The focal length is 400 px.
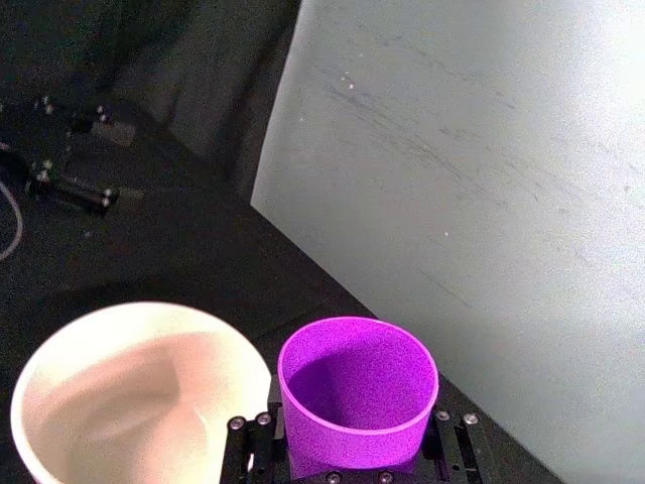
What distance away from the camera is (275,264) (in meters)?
0.501

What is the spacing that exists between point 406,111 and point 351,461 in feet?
2.322

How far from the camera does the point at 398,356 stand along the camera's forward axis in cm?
15.1

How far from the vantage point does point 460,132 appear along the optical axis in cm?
68.3

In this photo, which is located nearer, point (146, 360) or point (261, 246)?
point (146, 360)

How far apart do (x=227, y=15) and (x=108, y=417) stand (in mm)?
764

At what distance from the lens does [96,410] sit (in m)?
0.257

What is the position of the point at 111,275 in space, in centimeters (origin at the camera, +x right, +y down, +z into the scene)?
(-20.4, 3.2, 38.3)

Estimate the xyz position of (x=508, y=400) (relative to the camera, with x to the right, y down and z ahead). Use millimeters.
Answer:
(337, 286, 711)

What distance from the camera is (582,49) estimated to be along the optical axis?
562mm

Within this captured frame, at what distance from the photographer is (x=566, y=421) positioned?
0.658 m

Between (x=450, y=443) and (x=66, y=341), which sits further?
(x=66, y=341)

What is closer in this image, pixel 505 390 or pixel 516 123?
pixel 516 123

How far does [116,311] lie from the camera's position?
0.829 feet

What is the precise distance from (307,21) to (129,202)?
2.234ft

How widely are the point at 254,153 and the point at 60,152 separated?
1.871 feet

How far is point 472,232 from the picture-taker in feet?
2.288

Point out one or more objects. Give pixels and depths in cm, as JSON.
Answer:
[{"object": "cup", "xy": [358, 394], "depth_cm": 16.0}, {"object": "bowl", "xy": [40, 368], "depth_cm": 20.9}]
